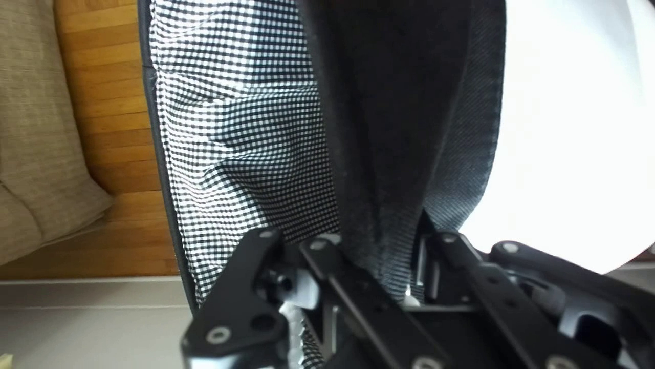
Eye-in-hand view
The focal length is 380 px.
**I want to know how far pixel (402, 243) is from the camera. (in centimeters) Round it. Say it as you would aloud.**
thirteen centimetres

**How far is pixel (402, 243) to pixel (12, 57) (centimeters)? Round it. Say it as you would aloud.**
one hundred twenty-six centimetres

**Pixel (113, 155) farther than pixel (12, 57) by (centimeters)? Round it. Say it as you would aloud.**
twenty-six centimetres

**is pixel (419, 321) more distant from the lens than pixel (264, 169)
(Y/N)**
N

